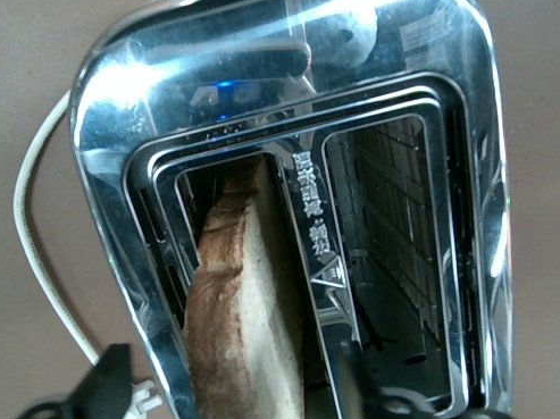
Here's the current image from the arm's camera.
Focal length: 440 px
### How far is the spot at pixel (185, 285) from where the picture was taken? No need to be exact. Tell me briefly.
The spot at pixel (185, 285) sits about 162 millimeters away.

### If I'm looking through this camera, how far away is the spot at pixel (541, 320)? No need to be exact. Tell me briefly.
It's roughly 430 millimeters from the lens.

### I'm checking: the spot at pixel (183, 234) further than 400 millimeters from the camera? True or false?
false

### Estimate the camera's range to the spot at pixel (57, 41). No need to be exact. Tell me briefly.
That's 288 millimeters.

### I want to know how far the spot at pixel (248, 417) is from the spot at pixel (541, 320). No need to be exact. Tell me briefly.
About 398 millimeters.

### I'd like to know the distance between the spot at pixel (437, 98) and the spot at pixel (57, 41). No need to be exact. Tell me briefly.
About 259 millimeters.

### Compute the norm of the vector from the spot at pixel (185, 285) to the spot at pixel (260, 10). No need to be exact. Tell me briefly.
Approximately 98 millimeters.

